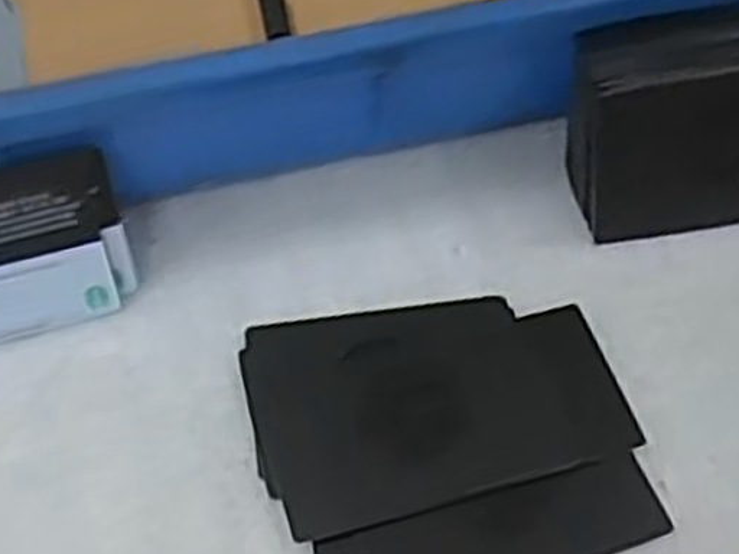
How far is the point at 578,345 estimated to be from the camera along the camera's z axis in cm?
35.3

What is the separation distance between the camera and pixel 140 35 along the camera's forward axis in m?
0.423

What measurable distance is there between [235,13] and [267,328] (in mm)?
134

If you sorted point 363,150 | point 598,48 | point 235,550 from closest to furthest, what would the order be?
point 235,550, point 598,48, point 363,150

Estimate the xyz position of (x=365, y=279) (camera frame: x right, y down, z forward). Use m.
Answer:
(-0.001, 0.001, 0.374)

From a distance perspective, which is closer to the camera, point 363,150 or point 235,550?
point 235,550

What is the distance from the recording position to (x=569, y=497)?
325mm

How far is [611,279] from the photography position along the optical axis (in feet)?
1.208

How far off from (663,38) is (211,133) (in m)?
0.150

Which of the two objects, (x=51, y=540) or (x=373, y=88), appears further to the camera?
(x=373, y=88)

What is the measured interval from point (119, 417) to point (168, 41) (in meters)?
0.152

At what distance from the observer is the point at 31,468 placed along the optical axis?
0.339 meters

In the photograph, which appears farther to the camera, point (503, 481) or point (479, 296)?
point (479, 296)

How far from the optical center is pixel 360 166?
40.7 cm

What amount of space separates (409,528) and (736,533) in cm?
9.1

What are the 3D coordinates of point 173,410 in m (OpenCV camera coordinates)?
(-0.061, 0.042, 0.347)

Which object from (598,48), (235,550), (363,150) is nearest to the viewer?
(235,550)

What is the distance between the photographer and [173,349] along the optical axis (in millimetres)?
358

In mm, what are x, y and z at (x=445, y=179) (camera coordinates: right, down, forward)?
(27, -35, 403)

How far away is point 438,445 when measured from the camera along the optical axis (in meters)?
0.331

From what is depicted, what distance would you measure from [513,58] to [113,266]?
15.3 centimetres

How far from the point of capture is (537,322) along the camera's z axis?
1.176 feet

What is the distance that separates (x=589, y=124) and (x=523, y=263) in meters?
0.049
